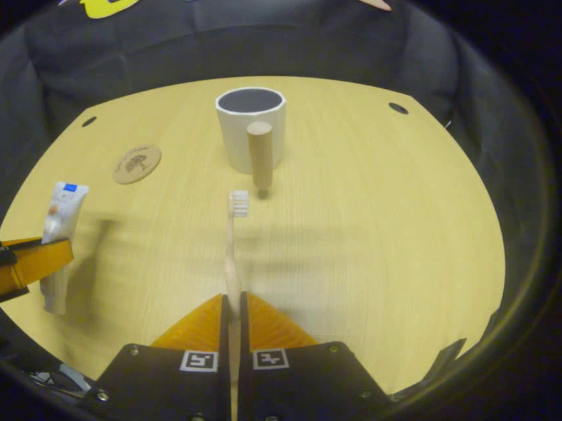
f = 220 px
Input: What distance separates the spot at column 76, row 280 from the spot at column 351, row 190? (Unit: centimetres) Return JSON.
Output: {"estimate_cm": 39.0}
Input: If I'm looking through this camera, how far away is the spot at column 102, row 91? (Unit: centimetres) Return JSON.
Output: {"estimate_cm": 45.3}
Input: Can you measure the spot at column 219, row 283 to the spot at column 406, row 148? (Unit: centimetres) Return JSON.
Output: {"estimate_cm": 39.4}
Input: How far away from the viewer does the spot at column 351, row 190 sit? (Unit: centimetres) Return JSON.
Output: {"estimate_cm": 26.5}
